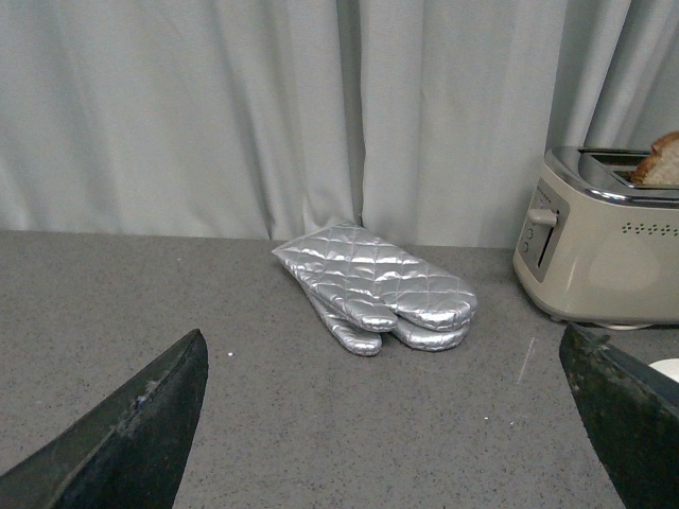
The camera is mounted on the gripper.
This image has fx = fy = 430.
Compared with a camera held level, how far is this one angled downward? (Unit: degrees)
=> 31
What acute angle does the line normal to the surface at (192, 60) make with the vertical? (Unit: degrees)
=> 87
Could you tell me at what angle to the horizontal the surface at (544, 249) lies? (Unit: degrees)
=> 89
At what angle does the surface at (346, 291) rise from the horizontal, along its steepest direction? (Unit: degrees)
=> 10
